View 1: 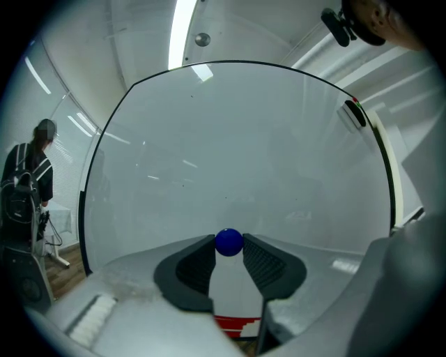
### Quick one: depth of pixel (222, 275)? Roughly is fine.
~155mm

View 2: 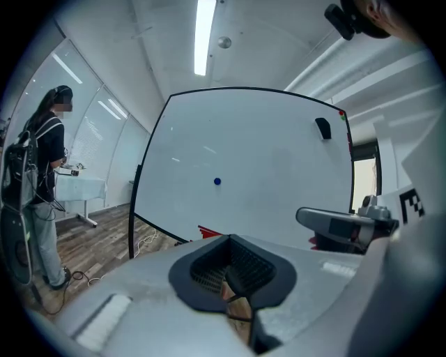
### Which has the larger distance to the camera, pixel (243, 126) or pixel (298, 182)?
pixel (243, 126)

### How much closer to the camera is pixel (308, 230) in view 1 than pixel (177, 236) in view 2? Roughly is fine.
304mm

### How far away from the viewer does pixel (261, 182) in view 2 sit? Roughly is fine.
~411mm

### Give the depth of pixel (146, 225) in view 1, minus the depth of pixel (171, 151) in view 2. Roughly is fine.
-355mm

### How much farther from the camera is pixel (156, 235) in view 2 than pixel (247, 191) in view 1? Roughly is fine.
1396mm

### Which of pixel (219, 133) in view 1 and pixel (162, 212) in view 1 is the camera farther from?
pixel (219, 133) in view 1

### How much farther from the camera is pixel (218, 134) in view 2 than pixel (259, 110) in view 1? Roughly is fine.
267mm

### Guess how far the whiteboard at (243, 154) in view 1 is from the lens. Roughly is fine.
~194mm

